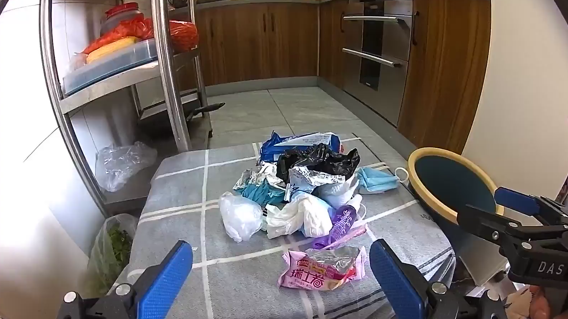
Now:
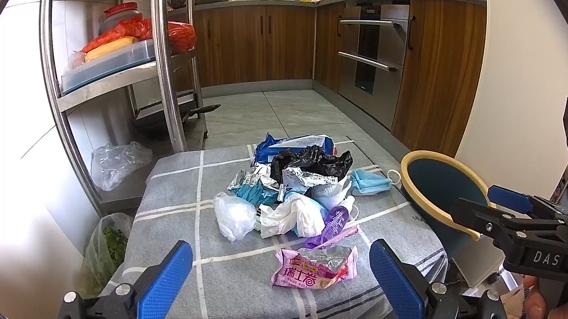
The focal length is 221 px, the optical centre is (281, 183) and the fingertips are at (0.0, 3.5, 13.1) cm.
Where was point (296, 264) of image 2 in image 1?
[304, 265]
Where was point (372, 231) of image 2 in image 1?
[380, 230]
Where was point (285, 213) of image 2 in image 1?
[292, 212]
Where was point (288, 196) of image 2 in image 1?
[295, 195]
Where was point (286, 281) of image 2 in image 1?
[294, 283]
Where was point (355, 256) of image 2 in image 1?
[363, 256]
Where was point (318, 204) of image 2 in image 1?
[326, 203]
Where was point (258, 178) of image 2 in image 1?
[264, 177]
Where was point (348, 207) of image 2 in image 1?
[356, 206]
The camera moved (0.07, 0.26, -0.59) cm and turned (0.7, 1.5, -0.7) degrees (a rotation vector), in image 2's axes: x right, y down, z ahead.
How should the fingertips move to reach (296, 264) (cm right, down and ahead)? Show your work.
Same point in image 1: (304, 265)
Lens distortion: small
Corrected for the turn = (304, 265) rotated by (-0.7, -1.5, 0.7) degrees = (297, 268)
Shift in y = 268 − 264 = 4 px, too small to triangulate
Depth by eye ≈ 24.3 cm
Right of the camera ≈ 1.8 cm
Down from the camera ≈ 9.3 cm
Offset = (right, down, depth) − fingertips = (1.8, 9.3, 24.3) − (0.0, 3.5, 13.1) = (1.8, 5.8, 11.2) cm
Between the fingers? no
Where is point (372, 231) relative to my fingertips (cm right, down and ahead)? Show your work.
Same point in image 1: (380, 230)
Lens distortion: small
Corrected for the turn = (380, 230) rotated by (-0.7, -1.5, 0.7) degrees = (373, 233)
Shift in y = 233 − 231 = 2 px, too small to triangulate
Depth by eye ≈ 32.5 cm
Right of the camera ≈ 14.5 cm
Down from the camera ≈ 7.5 cm
Offset = (right, down, depth) − fingertips = (14.5, 7.5, 32.5) − (0.0, 3.5, 13.1) = (14.5, 4.0, 19.4) cm
Between the fingers? no
